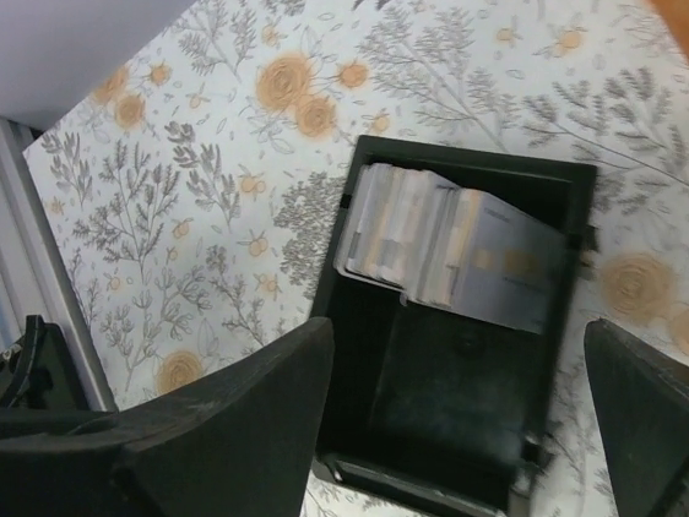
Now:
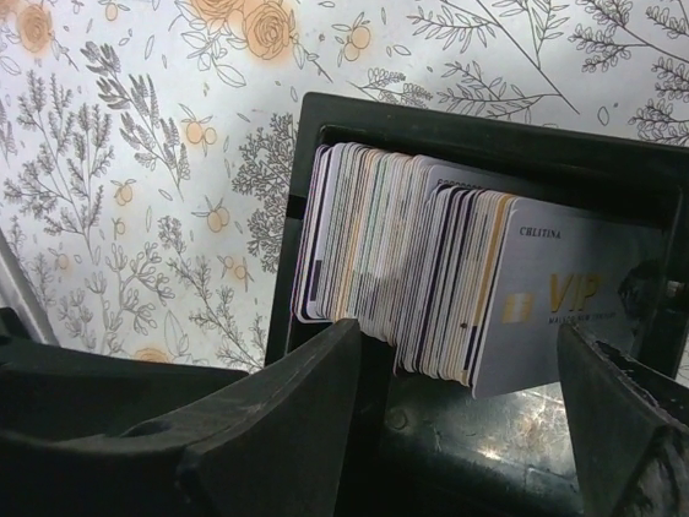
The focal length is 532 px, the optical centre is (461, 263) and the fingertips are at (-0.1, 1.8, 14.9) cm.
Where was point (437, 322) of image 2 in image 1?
[433, 266]
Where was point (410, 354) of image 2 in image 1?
[413, 289]
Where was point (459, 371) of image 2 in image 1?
[447, 296]
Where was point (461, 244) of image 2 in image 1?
[450, 219]
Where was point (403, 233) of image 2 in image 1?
[415, 214]
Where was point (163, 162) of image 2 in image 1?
[219, 205]
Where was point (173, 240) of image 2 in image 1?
[218, 263]
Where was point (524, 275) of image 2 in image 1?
[488, 239]
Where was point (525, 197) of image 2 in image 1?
[489, 193]
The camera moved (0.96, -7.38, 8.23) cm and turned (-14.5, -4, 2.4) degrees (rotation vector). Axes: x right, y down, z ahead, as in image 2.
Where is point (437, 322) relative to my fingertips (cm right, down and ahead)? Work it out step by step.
Same point in image 1: (433, 266)
Lens distortion: small
Corrected for the turn = (433, 266) rotated by (14.5, 4, -2.4) degrees = (467, 129)
Disparity in y = 129 - 322 = -193 px
Pixels from centre = 129 - 263 = -134 px
Depth = (focal length * move down - pixels from centre * move ahead) / disparity = (532 * (-7.38) - (-134) * 8.23) / (-193) = (-3926.16 - (-1102.82)) / (-193) = -2823.34 / (-193) = 14.6 cm
Right of the camera = (x - centre x) * depth / focal length = (437 - 461) * 14.6 / 532 = -0.7 cm
Down from the camera = (y - centre y) * depth / focal length = (322 - 263) * 14.6 / 532 = 1.6 cm
Offset = (right, down, depth) - fingertips = (-0.7, 1.6, 14.6) - (-0.1, 1.8, 14.9) = (-0.6, -0.2, -0.3) cm
Between the fingers? yes
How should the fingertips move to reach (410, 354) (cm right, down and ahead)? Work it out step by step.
Same point in image 1: (413, 289)
Lens distortion: small
Corrected for the turn = (413, 289) rotated by (14.5, 4, -2.4) degrees = (448, 154)
Disparity in y = 154 - 354 = -200 px
Pixels from centre = 154 - 263 = -109 px
Depth = (focal length * move down - pixels from centre * move ahead) / disparity = (532 * (-7.38) - (-109) * 8.23) / (-200) = (-3926.16 - (-897.07)) / (-200) = -3029.09 / (-200) = 15.1 cm
Right of the camera = (x - centre x) * depth / focal length = (410 - 461) * 15.1 / 532 = -1.4 cm
Down from the camera = (y - centre y) * depth / focal length = (354 - 263) * 15.1 / 532 = 2.6 cm
Offset = (right, down, depth) - fingertips = (-1.4, 2.6, 15.1) - (-0.1, 1.8, 14.9) = (-1.3, 0.8, 0.2) cm
Between the fingers? yes
